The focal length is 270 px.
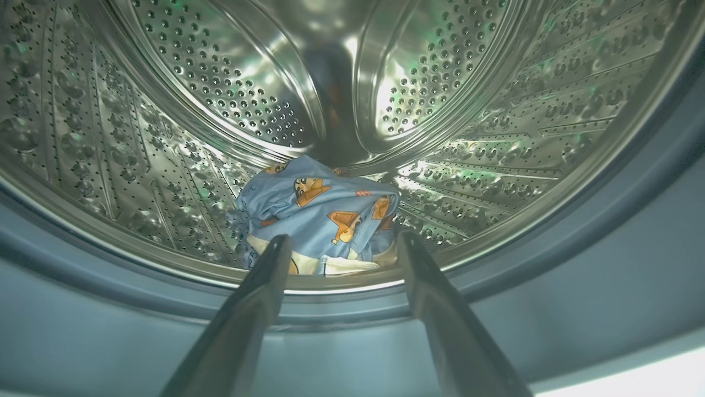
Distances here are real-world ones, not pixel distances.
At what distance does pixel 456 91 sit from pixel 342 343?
1.072 feet

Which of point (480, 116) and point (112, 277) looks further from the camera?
point (480, 116)

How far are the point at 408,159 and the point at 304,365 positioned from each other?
0.31 m

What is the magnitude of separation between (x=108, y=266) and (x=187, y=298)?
52 mm

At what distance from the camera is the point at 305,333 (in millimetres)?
181

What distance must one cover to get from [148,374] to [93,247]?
84mm

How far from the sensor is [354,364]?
0.17m

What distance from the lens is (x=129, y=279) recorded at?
16.8 cm

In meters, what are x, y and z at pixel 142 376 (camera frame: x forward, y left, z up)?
(0.138, 0.112, -0.100)

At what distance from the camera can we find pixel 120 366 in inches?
5.34

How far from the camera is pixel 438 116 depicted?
1.238ft

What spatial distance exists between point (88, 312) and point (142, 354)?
3.8 cm

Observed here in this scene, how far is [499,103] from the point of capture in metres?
0.32

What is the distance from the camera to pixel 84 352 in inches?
5.05

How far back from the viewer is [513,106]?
30.0 centimetres

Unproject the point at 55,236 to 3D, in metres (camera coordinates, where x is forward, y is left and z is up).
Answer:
(0.145, 0.169, -0.026)

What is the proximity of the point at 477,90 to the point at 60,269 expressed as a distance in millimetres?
416

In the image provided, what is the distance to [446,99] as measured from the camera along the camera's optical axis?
36.1 cm

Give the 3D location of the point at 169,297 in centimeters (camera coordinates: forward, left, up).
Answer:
(17.8, 12.2, -7.2)
